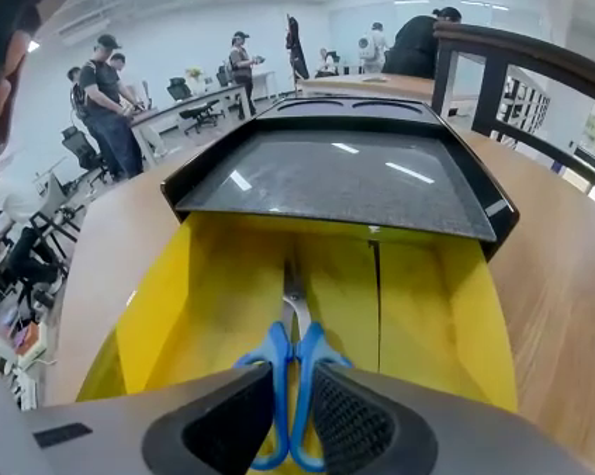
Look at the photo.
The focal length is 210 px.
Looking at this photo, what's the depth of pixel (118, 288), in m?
Roughly 0.178m from the viewpoint.

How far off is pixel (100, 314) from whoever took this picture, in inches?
It's 6.2in away.

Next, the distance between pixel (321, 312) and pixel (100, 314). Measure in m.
Estimated: 0.215m.

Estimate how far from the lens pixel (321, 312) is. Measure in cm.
Looks like 13.9cm.

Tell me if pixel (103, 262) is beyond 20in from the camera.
No

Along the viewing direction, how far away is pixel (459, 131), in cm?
That's 41.4cm.

